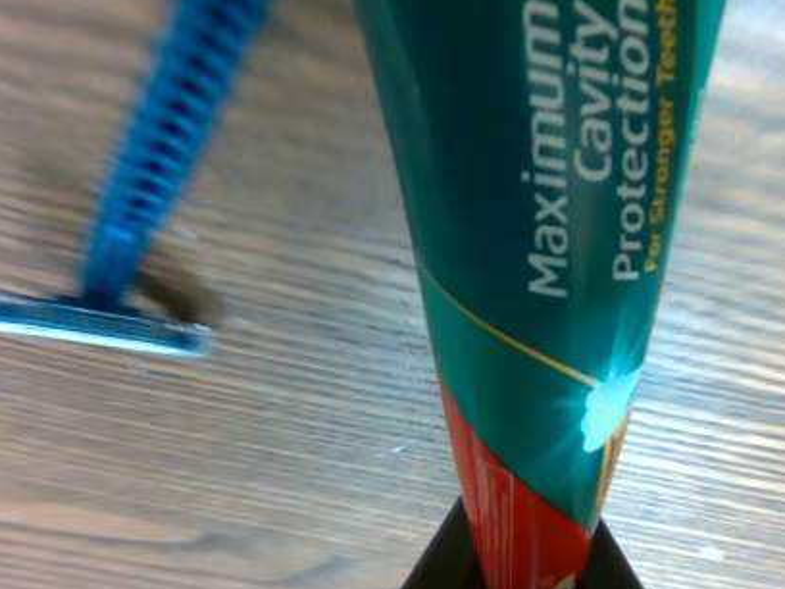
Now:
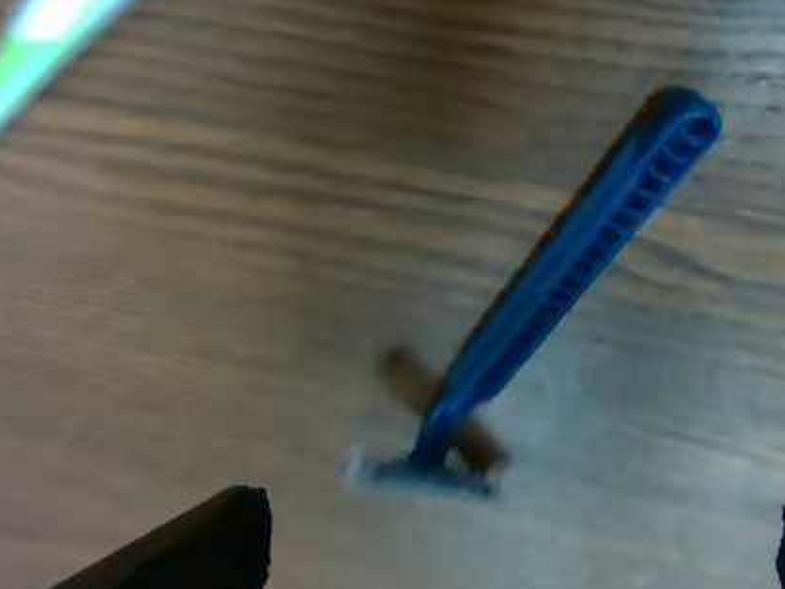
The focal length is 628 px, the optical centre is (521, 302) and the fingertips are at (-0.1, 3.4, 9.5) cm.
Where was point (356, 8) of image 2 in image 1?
out of view
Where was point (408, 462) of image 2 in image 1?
[61, 297]
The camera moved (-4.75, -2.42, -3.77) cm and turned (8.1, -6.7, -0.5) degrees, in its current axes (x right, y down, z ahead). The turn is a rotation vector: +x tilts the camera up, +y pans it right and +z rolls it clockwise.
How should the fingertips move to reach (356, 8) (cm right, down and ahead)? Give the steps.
Match in image 1: out of view, so can't triangulate
Estimated depth ≈ 12.1 cm
Right of the camera = (x - centre x) × depth / focal length = (356 - 521) × 12.1 / 628 = -3.2 cm
Down from the camera = (y - centre y) × depth / focal length = (8 - 302) × 12.1 / 628 = -5.7 cm
Offset = (right, down, depth) - fingertips = (-3.2, -5.7, 12.1) - (-0.1, 3.4, 9.5) = (-3.1, -9.1, 2.6) cm
Is that point where the fingertips would close? no
